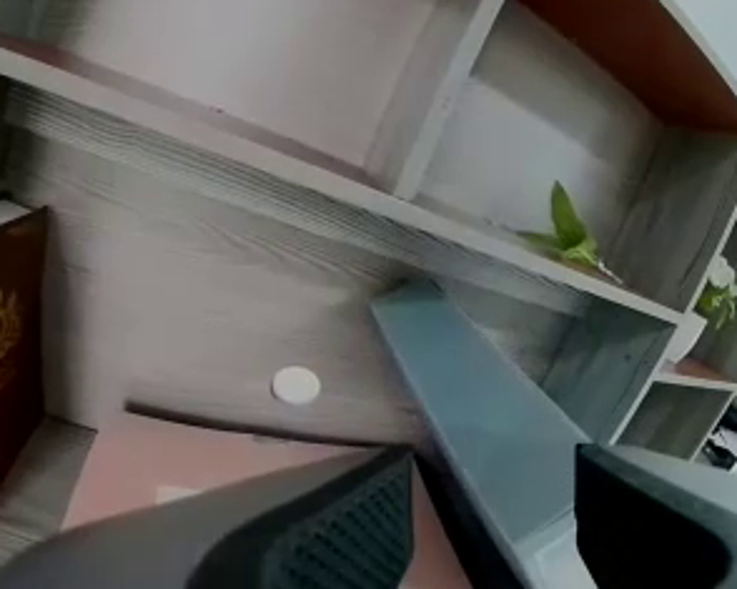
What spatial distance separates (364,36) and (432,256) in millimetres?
199

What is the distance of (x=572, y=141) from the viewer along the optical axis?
0.329 m

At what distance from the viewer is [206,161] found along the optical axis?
0.286 metres

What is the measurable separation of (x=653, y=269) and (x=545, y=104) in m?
0.212

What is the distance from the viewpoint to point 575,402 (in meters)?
0.390

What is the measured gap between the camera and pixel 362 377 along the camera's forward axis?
409 millimetres

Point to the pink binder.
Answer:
[221,477]

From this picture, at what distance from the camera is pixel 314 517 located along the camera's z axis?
6.4 cm

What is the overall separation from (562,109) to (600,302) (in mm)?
229

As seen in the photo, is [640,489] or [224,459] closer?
[640,489]

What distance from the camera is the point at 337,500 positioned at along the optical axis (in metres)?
0.070

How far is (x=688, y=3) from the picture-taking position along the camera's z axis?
0.268m

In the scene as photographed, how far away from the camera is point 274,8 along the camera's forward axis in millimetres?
258

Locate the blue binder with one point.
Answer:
(485, 417)

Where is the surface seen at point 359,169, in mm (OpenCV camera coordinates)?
(-10, -100, 299)

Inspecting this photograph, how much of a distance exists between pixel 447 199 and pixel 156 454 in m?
0.348

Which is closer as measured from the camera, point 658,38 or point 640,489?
point 640,489

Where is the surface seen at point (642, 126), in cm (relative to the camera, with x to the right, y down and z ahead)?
(30.3, -19.7, 32.9)

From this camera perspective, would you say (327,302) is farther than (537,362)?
No
